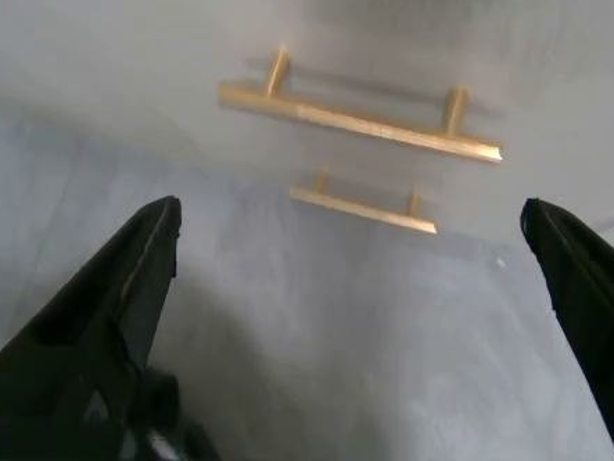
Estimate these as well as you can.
Which has the lower depth value, the spot at x=226, y=85 or the spot at x=531, y=432? Reply in plain English.
Answer:
That would be the spot at x=226, y=85.
Between the spot at x=226, y=85 and the spot at x=78, y=196, what's the distance? Reply in plain English.
Answer:
roughly 511 millimetres
What's the depth of the spot at x=78, y=196 in this frame? Reply in plain English.
Answer:
It's about 714 millimetres away.
Measure how far the spot at x=550, y=60 and the spot at x=387, y=117 are from each other. Reply in plain English.
Answer:
Best guess: 109 millimetres.
In this image, which is closer: the spot at x=54, y=202 or the spot at x=387, y=117? Reply in plain English.
Answer:
The spot at x=387, y=117 is closer to the camera.
Estimate the distance between the camera and the spot at x=4, y=207. Reply in plain English.
Answer:
732 millimetres or so.
Looking at this photo, what's the depth of the spot at x=550, y=60? Reply in plain English.
Answer:
Its depth is about 194 millimetres.
